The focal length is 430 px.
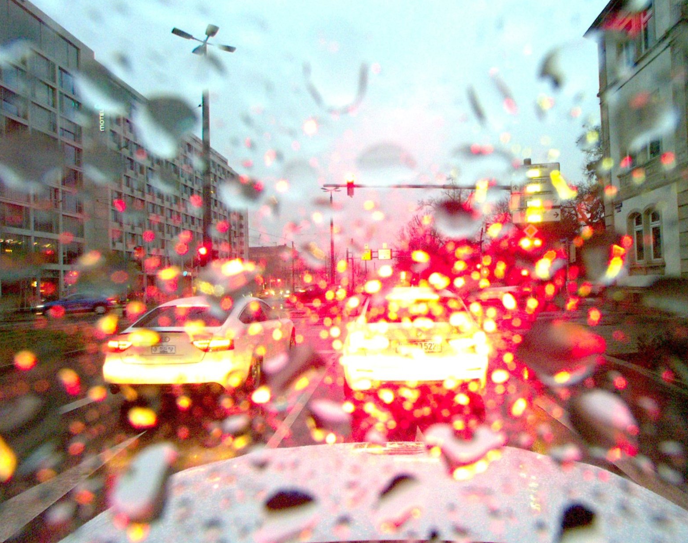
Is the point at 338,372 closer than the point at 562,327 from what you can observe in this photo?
Yes

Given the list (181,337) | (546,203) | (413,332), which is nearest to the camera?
(413,332)

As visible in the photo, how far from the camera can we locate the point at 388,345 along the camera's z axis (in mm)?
4931

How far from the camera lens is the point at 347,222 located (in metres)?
69.2

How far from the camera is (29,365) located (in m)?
9.09

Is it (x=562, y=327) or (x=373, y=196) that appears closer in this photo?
(x=562, y=327)

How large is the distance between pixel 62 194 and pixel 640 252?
6320 centimetres

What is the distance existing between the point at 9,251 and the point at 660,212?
2825cm

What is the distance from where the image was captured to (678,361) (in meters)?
6.16

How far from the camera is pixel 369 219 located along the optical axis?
69.1m

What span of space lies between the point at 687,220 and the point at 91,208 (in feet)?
222

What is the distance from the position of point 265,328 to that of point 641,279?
15010mm

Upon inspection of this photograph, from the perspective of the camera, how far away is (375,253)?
6939 cm

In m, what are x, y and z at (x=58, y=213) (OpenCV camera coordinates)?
(-34.92, -6.95, 56.54)

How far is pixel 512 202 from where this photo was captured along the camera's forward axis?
15872mm

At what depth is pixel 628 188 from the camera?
15.8m

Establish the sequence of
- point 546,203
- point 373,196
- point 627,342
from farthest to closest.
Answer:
point 373,196
point 546,203
point 627,342

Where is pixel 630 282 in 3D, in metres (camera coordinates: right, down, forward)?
(11.29, 0.45, 15.96)

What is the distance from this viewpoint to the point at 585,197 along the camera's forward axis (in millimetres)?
14973

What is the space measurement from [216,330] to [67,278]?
6173cm

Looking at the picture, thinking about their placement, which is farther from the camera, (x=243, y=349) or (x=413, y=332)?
(x=243, y=349)

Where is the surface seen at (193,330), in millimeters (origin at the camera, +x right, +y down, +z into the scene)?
(-1815, 725, 5435)

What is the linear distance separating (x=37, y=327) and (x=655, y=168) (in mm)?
25074
